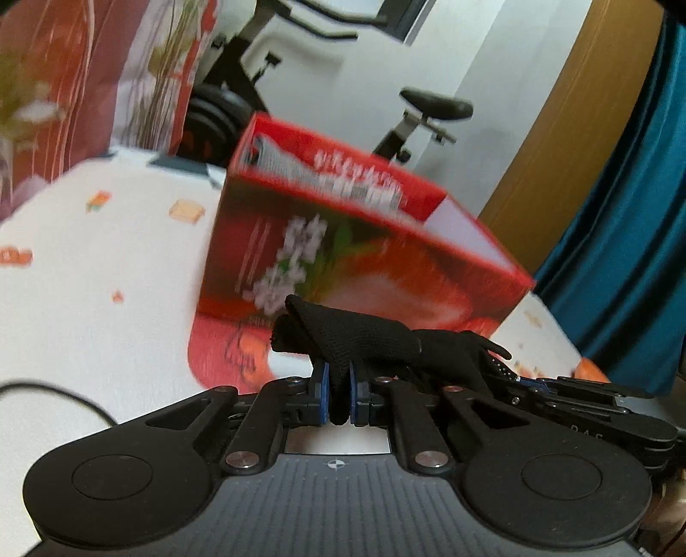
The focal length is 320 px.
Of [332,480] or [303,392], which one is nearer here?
[332,480]

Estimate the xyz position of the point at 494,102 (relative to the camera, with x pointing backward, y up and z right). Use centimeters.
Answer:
(-86.7, 64.3, 54.2)

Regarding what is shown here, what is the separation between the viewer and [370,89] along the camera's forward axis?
3.500 feet

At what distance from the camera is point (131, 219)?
0.970ft

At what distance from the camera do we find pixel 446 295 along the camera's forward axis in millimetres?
274

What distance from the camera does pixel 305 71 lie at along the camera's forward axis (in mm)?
990

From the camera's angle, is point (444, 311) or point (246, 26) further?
point (246, 26)

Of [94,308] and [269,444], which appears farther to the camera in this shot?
[94,308]

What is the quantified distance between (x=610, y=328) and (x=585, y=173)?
47.8 cm

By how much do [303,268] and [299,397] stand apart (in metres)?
0.14

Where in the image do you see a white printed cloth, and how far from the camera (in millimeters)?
[86,274], 216 millimeters

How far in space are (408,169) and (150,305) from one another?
129.0 centimetres

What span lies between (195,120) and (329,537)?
1.01 m

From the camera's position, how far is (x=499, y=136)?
0.83m

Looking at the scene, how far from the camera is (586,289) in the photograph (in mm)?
779

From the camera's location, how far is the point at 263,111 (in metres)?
0.84

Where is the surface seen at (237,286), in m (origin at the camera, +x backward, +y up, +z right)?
(-0.234, 0.002, -0.075)

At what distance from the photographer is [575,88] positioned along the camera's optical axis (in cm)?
54.9
